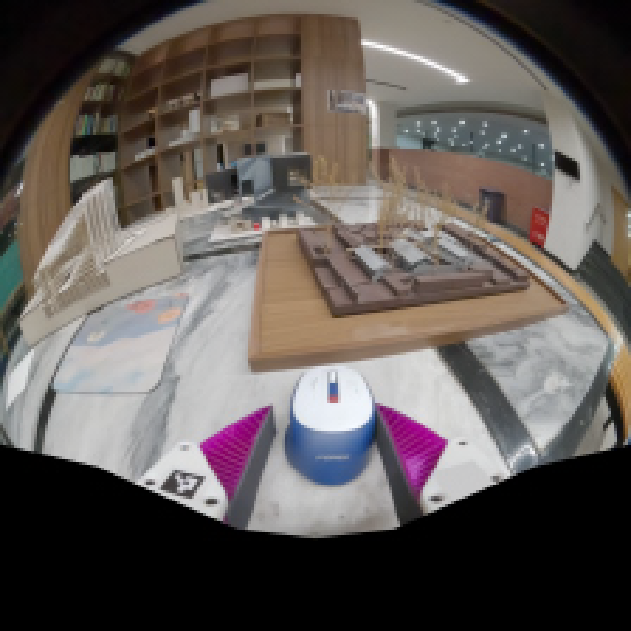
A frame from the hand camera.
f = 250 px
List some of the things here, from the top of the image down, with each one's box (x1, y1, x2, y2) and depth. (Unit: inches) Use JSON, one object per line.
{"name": "black monitor", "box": [273, 152, 313, 192], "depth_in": 20.4}
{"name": "black monitor", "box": [206, 169, 237, 203], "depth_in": 23.6}
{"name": "white architectural model", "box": [172, 177, 214, 217], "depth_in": 49.4}
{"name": "white architectural model", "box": [208, 211, 316, 242], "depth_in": 24.4}
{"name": "brown architectural model", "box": [299, 223, 530, 316], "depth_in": 14.5}

